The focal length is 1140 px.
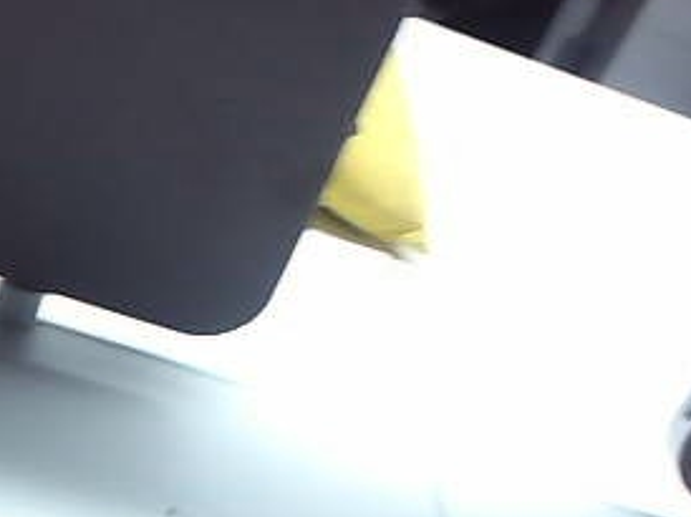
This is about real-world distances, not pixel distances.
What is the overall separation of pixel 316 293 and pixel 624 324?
0.752ft

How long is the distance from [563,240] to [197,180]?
17.40 inches

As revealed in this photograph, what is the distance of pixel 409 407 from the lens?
1.853ft

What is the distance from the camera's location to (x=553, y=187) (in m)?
0.931

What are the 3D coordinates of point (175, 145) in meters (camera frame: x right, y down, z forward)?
(-0.066, -0.044, 0.445)

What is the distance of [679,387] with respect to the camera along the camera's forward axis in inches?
27.78

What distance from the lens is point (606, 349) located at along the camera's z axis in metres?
0.712

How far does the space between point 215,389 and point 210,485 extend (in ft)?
0.225

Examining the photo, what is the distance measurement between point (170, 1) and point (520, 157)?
0.589 metres

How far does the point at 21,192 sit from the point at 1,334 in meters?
0.069

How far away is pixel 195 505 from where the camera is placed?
0.436 metres

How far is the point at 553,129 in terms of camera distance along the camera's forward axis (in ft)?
3.504

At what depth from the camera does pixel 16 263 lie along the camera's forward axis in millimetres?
467

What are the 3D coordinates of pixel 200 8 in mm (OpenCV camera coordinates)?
(-52, -89, 418)

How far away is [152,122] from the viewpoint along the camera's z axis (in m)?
0.439

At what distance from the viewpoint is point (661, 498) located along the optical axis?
58.6 centimetres

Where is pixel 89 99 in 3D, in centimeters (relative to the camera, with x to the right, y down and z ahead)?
(-9.6, -6.0, 43.2)
